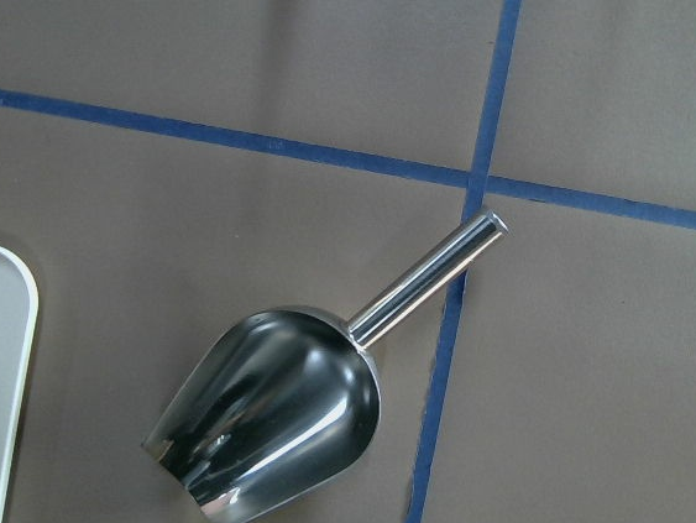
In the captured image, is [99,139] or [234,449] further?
[99,139]

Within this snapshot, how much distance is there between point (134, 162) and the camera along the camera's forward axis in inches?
13.46

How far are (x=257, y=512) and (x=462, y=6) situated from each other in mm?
311

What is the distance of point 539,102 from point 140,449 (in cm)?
31.4

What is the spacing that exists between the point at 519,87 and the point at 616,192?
8.2 cm

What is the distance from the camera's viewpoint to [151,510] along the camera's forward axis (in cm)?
35.0

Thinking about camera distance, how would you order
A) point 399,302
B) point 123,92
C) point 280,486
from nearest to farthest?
1. point 399,302
2. point 280,486
3. point 123,92

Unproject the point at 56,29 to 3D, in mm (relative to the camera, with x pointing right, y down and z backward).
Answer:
(-174, -138, -341)

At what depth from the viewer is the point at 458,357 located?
33.6cm

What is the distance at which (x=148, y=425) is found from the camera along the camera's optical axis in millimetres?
349

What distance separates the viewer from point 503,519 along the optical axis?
1.110 ft

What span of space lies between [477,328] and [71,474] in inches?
10.27

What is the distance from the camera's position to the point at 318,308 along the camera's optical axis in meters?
0.330

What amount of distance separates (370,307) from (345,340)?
2.2 cm

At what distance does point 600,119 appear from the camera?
1.068ft

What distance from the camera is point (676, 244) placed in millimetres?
326

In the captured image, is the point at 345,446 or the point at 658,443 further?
the point at 658,443

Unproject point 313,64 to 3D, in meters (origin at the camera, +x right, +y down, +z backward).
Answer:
(-0.020, -0.115, -0.333)

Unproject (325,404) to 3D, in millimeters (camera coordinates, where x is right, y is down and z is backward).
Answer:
(-12, 76, -305)

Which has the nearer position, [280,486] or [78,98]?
[280,486]

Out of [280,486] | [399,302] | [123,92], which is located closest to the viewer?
[399,302]

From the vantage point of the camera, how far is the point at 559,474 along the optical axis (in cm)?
33.5

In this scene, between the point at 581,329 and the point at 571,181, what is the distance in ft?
0.284
